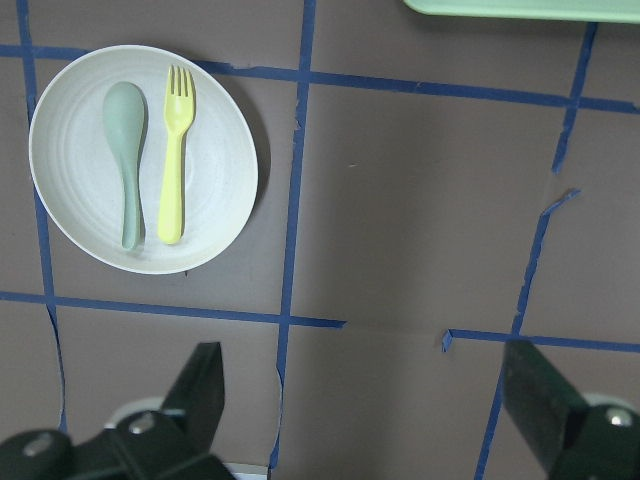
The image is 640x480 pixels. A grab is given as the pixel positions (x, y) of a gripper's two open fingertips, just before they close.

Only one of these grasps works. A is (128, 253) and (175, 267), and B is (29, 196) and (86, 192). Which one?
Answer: B

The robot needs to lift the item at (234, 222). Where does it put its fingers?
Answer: [[143, 188], [203, 180]]

